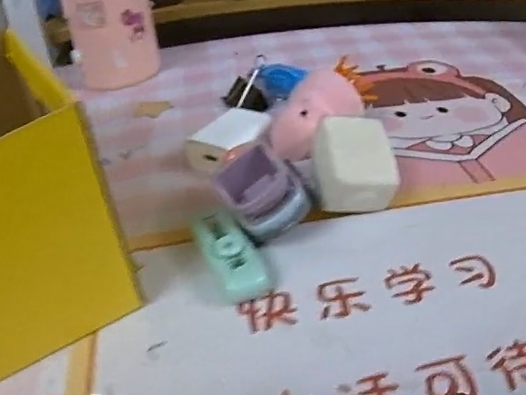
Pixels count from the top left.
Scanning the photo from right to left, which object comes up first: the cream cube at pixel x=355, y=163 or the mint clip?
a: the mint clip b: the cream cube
b
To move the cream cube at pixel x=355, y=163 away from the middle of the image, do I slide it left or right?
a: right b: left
a
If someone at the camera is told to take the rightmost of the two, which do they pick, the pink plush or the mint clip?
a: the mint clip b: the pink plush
b
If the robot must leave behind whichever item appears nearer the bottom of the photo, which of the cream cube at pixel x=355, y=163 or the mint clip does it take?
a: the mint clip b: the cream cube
b
